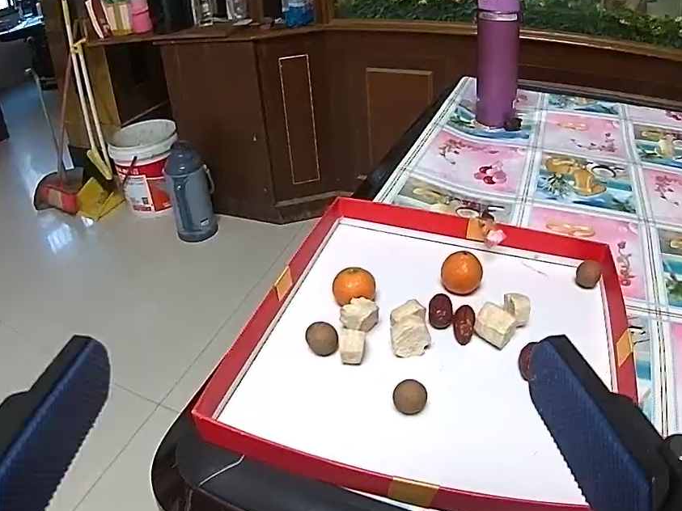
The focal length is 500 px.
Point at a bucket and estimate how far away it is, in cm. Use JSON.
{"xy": [140, 146], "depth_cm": 187.0}
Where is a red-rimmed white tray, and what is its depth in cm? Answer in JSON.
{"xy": [476, 453], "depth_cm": 25.5}
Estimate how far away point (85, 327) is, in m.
1.436
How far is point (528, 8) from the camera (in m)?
1.370
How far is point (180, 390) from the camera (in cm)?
122.3
